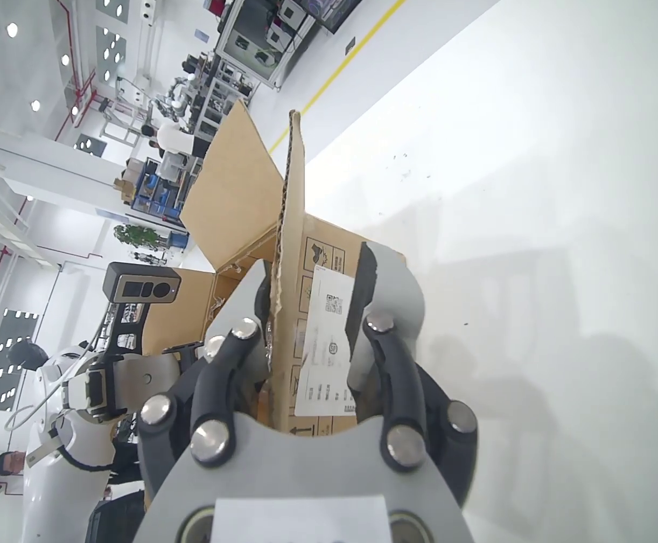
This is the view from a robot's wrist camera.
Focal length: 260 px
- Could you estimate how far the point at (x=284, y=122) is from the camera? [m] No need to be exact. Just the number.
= 2.8
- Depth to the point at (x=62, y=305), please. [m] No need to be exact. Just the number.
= 5.1
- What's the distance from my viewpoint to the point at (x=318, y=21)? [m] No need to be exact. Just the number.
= 2.3
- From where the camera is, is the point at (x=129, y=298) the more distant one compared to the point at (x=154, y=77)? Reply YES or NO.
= NO
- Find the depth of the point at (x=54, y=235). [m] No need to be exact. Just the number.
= 5.1
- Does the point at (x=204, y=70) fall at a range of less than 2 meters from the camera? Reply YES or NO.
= NO
